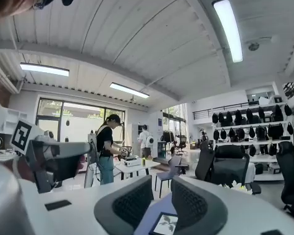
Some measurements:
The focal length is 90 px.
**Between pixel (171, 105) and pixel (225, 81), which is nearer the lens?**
pixel (225, 81)

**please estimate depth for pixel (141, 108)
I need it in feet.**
16.2 ft

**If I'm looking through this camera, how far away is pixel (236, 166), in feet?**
2.4 ft

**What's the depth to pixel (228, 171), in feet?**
2.6 ft

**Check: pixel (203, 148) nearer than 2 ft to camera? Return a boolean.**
false

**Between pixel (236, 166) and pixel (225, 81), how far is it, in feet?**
8.8 ft

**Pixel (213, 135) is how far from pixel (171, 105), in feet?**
7.6 ft

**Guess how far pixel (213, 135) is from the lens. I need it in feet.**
6.6 ft

